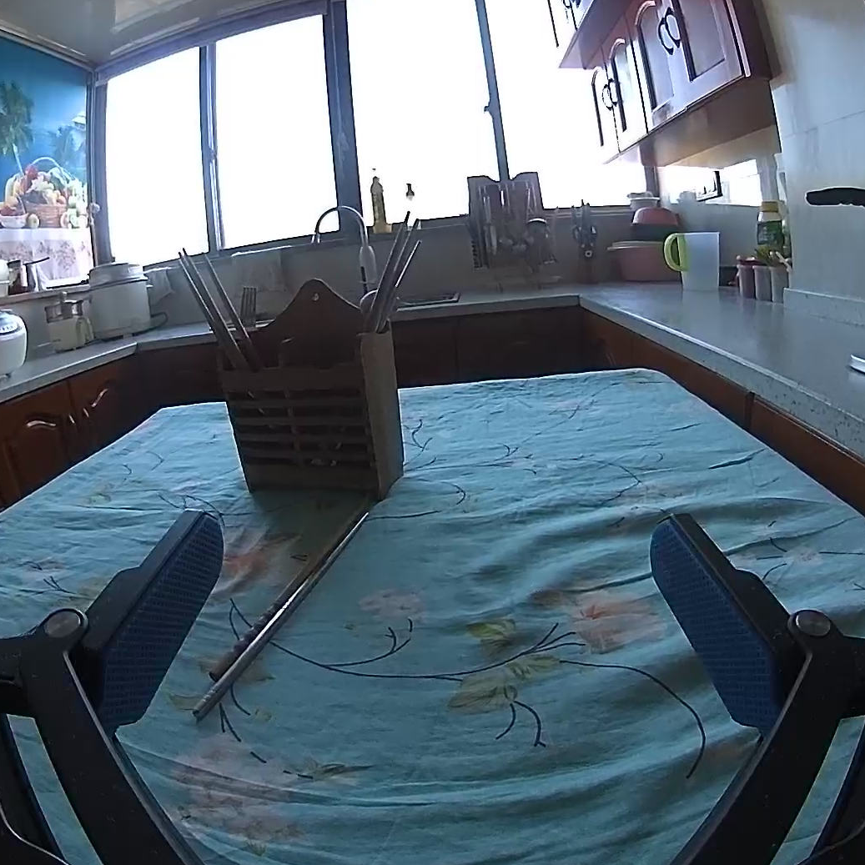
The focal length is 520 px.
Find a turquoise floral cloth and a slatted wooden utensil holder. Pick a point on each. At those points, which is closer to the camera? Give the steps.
Turquoise floral cloth: pixel (485, 694), depth ~ 19.9 cm
Slatted wooden utensil holder: pixel (314, 419), depth ~ 41.9 cm
Depths: 19.9 < 41.9
Closer: turquoise floral cloth
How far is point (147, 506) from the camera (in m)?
0.42
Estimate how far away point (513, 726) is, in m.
0.18
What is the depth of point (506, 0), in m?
1.88
